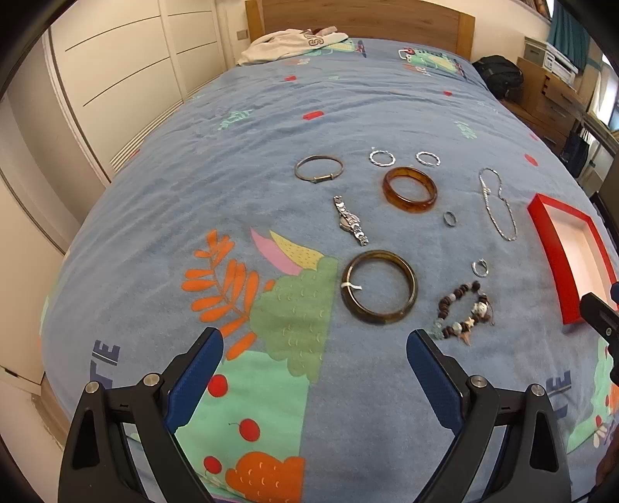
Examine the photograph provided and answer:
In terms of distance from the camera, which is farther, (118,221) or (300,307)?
(118,221)

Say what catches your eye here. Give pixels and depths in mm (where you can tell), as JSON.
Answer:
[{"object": "red box", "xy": [549, 248]}, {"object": "chain necklace", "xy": [498, 205]}, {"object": "amber bangle", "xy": [409, 189]}, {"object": "beaded bracelet", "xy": [464, 312]}, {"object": "silver watch", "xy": [351, 221], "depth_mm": 267}, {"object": "thin metal bangle", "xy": [318, 168]}]

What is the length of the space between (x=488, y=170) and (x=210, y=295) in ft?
1.537

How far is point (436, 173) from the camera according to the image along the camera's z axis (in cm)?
30.4

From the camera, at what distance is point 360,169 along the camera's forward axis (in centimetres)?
31.4

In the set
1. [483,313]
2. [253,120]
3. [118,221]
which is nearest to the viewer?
[483,313]

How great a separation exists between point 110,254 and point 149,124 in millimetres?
980

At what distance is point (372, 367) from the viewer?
18.6 cm

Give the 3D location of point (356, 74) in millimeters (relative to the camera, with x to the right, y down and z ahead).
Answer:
(146, -652, 623)

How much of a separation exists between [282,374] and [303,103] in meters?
0.541

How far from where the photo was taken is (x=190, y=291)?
0.235 m

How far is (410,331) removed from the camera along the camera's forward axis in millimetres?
201

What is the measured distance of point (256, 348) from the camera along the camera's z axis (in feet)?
0.664

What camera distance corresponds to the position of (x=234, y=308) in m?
0.222

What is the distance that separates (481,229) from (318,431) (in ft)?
0.955

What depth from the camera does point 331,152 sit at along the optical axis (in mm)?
341

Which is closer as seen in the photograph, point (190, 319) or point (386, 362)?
point (386, 362)

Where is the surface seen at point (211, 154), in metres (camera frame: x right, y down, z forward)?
(-0.184, -0.196, 0.367)
